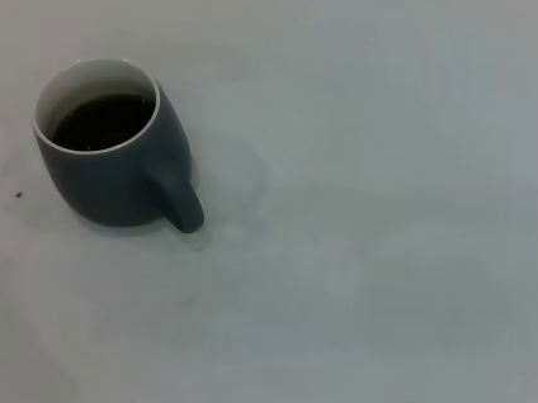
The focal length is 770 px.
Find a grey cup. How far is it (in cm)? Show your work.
Location: (108, 171)
Endpoints: (86, 62), (140, 224)
Apparent span = √((140 − 86)² + (224 − 62)²) = 171 px
Physical span ≈ 11.5 cm
Distance from the camera = focal length × physical span ÷ apparent span = 770 × 11.5 ÷ 171 = 51.8 cm
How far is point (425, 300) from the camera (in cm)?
52.1
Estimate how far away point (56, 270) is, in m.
0.529
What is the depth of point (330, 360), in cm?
49.8
